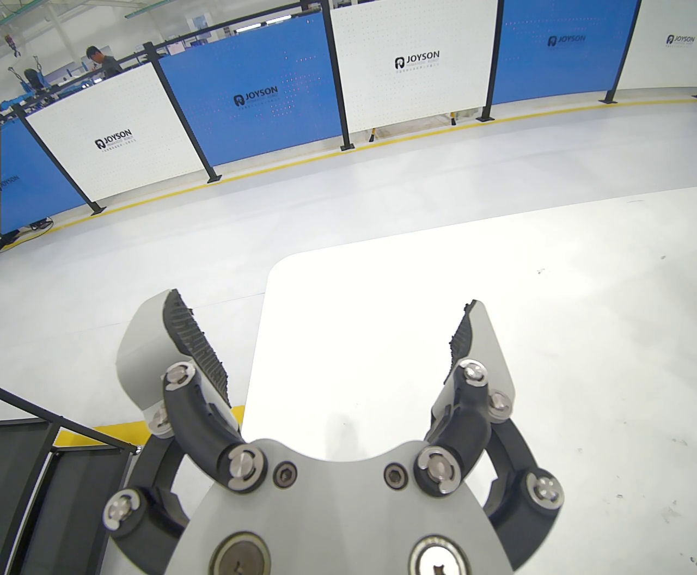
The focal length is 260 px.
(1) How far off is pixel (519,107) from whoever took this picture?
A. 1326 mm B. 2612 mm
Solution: B. 2612 mm
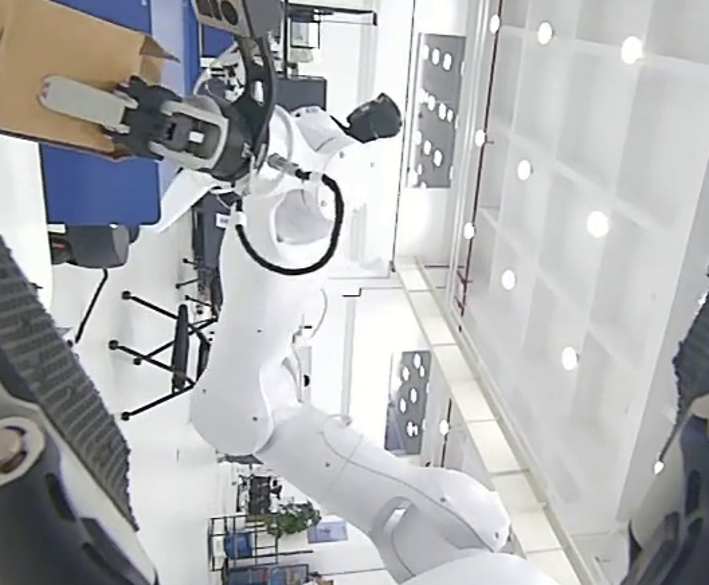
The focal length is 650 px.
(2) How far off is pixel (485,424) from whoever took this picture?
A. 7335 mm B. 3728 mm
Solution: A. 7335 mm
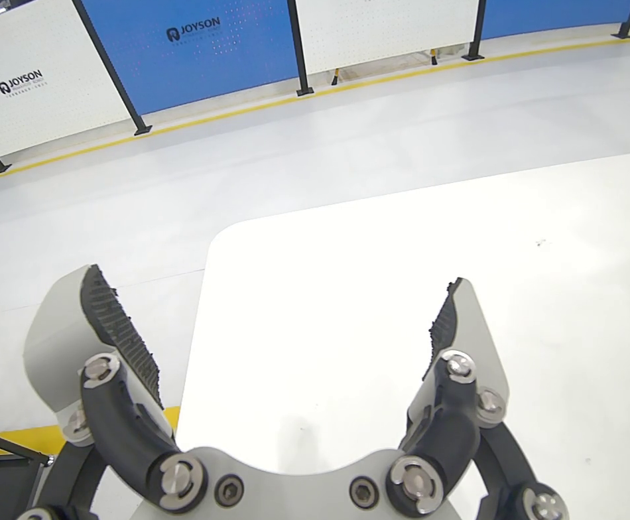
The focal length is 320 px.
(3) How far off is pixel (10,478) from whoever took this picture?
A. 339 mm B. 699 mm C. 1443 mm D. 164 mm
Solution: B. 699 mm
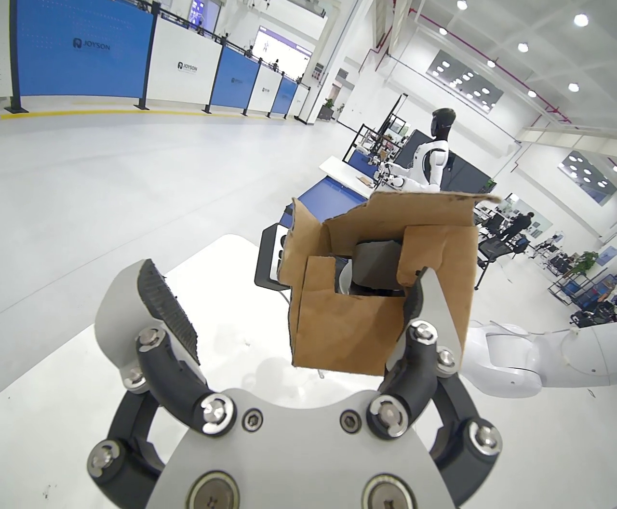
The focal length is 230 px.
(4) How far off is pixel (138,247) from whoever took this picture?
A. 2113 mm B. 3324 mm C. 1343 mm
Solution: C. 1343 mm
